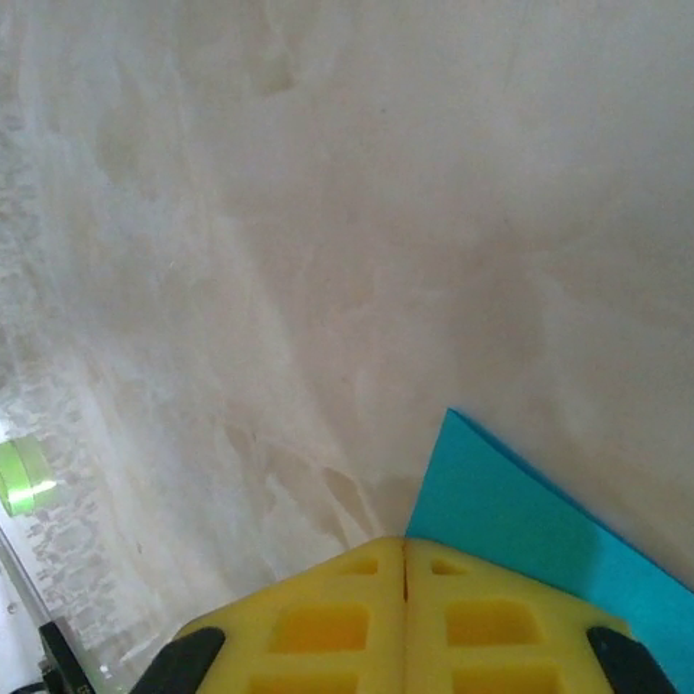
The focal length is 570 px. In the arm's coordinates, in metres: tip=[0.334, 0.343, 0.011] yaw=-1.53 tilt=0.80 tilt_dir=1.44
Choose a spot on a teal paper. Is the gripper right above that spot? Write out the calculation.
Teal paper: pixel (485, 505)
Where the gripper would land: (411, 563)
Offset right in the image ≈ 0.015 m
Offset up in the image ≈ 0.018 m
Image right, in the arm's axes = (cos(yaw), sin(yaw)) = (cos(-1.53), sin(-1.53)) = (0.041, -0.999)
Image up, in the arm's axes = (-sin(yaw), cos(yaw)) = (0.999, 0.041)
Move = offset right × image right + offset up × image up = 0.015 × (0.041, -0.999) + 0.018 × (0.999, 0.041) = (0.019, -0.014) m
New position = tip + move = (0.334, 0.343) + (0.019, -0.014) = (0.353, 0.329) m
Distance to move = √(0.019² + (-0.014)²) = 0.024 m
Lined up (within 0.02 m)? 0.024 ≥ 0.02, so no
